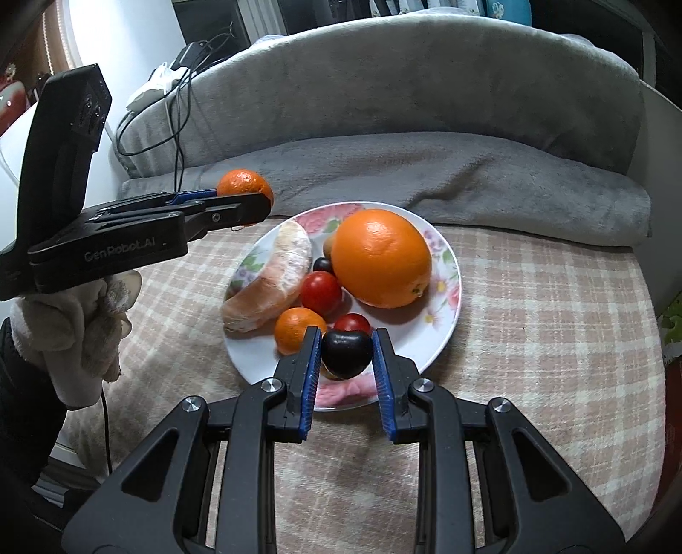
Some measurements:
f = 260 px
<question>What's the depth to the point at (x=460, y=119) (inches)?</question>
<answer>8.1 in</answer>
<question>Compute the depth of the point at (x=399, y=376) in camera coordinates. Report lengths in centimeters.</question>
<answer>8.3 cm</answer>
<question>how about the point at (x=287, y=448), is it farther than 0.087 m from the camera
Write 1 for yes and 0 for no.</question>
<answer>1</answer>
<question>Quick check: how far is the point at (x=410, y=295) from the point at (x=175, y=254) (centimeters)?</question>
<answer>13.1 cm</answer>
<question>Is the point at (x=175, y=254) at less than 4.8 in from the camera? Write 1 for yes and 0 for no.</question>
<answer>1</answer>
